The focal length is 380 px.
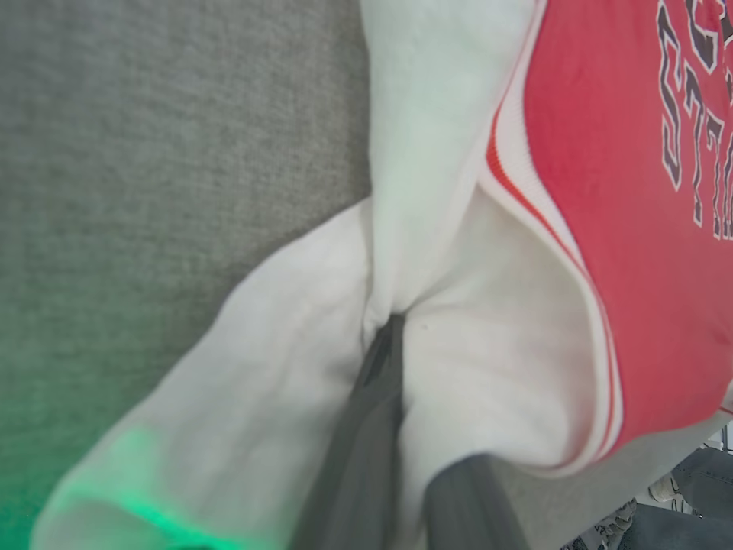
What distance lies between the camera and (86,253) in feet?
0.19

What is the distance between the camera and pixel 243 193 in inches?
2.78

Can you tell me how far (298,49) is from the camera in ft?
0.24

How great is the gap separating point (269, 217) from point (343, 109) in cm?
2.8

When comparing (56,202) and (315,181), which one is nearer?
(56,202)

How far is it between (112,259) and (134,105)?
0.95 inches

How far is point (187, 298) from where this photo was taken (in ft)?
0.22

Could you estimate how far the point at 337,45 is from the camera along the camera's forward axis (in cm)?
7.7

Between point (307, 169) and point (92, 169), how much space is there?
35 mm

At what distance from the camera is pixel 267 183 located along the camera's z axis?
0.07 meters

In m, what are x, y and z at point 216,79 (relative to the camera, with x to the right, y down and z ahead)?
(-0.026, -0.034, 0.067)

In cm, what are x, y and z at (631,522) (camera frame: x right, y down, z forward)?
(34.6, 32.8, 45.1)

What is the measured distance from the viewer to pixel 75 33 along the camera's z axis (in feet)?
0.18

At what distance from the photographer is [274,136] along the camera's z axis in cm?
7.3

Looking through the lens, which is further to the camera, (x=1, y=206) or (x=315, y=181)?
(x=315, y=181)

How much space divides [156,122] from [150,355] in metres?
0.04

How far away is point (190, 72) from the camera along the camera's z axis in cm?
6.5

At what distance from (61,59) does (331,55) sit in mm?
45

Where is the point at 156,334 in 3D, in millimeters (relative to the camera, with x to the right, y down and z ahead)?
(-34, 10, 66)
